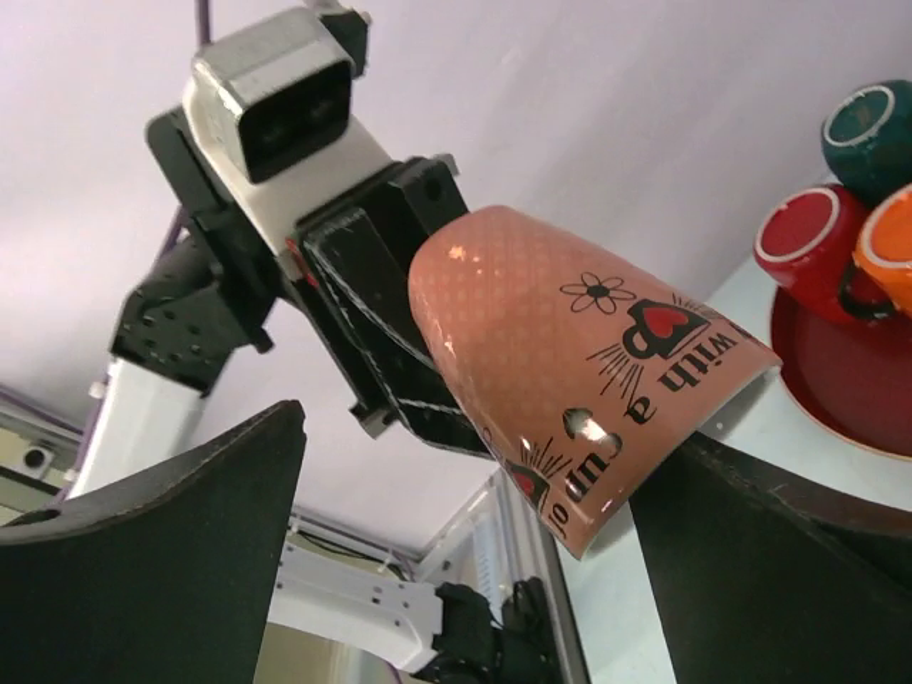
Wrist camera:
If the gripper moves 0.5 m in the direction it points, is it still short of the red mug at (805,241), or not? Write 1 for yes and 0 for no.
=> 0
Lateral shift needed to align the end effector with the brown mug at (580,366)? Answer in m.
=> 0.026 m right.
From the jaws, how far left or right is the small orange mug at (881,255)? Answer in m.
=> 0.288 m right.
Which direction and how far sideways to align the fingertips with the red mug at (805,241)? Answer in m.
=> 0.277 m right.
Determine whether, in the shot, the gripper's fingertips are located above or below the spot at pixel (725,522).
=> Above.
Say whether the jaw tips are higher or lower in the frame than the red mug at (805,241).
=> Lower.
